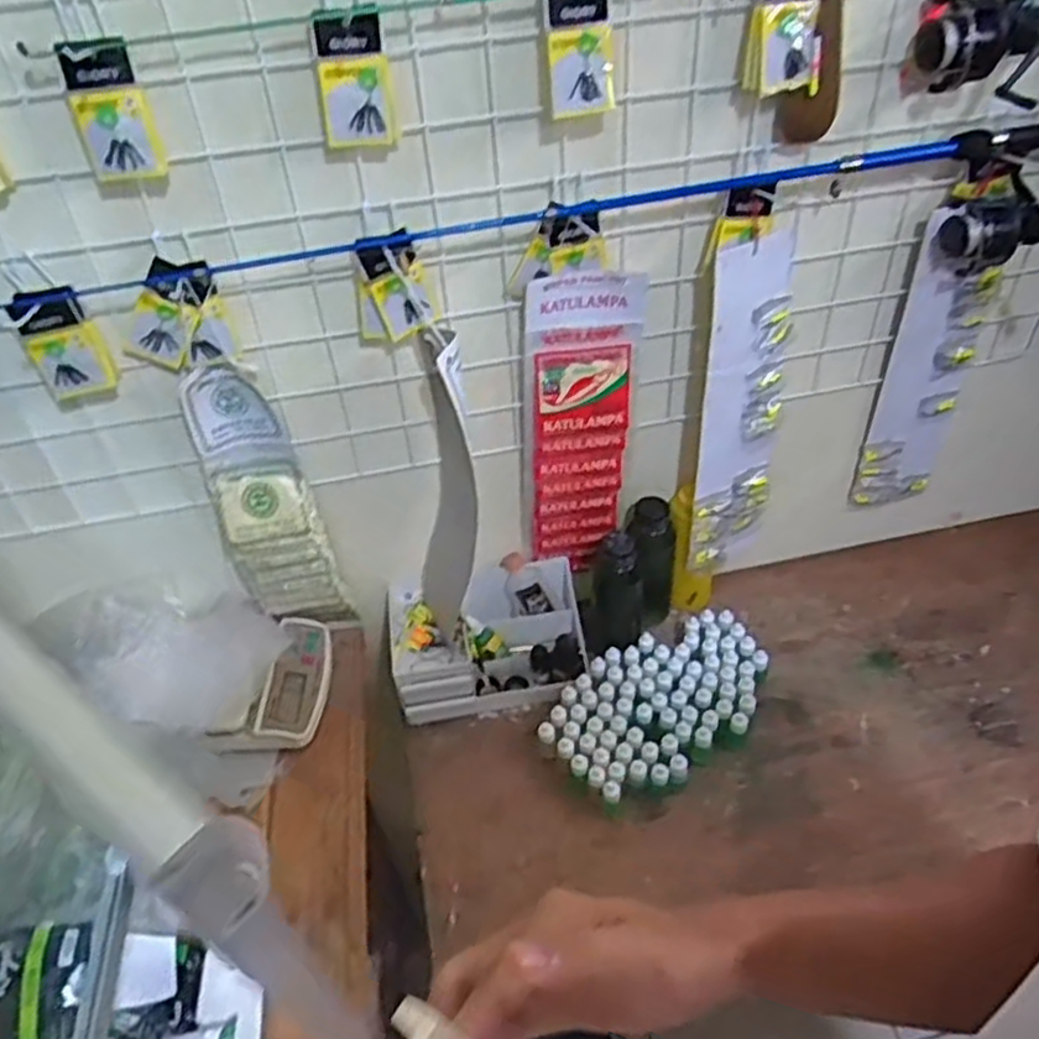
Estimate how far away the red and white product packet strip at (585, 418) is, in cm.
92.1
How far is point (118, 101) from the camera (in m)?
0.623
